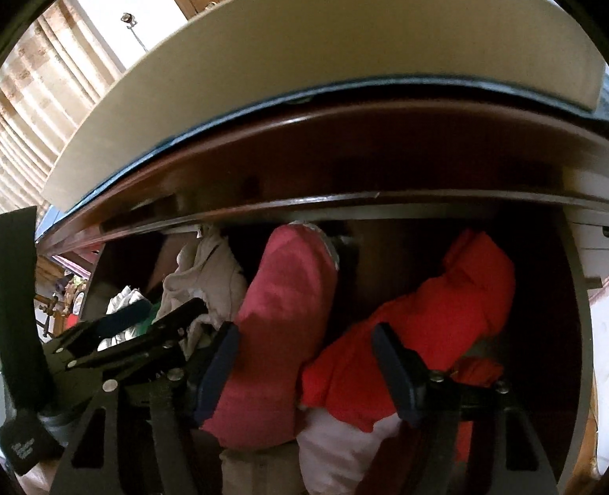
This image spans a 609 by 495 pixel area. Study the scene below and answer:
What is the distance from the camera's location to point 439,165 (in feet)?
0.244

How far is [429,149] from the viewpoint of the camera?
68mm

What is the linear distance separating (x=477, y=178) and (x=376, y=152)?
0.044 m

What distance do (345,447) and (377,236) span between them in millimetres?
165

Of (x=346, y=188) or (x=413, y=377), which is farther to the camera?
(x=346, y=188)

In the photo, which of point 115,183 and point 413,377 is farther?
point 115,183

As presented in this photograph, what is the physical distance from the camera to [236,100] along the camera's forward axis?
6.4 cm

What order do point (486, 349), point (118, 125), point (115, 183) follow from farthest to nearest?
1. point (486, 349)
2. point (115, 183)
3. point (118, 125)

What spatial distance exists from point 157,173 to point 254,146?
4.8cm

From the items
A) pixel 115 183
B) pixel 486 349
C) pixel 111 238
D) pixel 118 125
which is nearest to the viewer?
pixel 118 125

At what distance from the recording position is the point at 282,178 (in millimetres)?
94

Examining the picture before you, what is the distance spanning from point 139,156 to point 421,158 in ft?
0.374

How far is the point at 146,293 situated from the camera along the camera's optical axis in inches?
9.97

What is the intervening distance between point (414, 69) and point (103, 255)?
30.3 cm

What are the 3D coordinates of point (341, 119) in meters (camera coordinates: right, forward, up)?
(0.011, 0.063, 0.037)

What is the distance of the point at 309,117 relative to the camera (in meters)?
0.064

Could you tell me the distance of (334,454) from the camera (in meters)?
0.109

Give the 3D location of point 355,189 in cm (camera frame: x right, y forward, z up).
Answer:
(2.1, 9.7, 2.4)

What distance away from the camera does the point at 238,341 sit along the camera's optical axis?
11.1 centimetres

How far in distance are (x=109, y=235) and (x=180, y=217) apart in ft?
0.388

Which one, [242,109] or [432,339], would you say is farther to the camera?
[432,339]

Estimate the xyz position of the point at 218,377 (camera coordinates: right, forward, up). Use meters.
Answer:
(-0.034, 0.082, -0.050)

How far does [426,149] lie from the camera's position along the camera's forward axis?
6.8cm
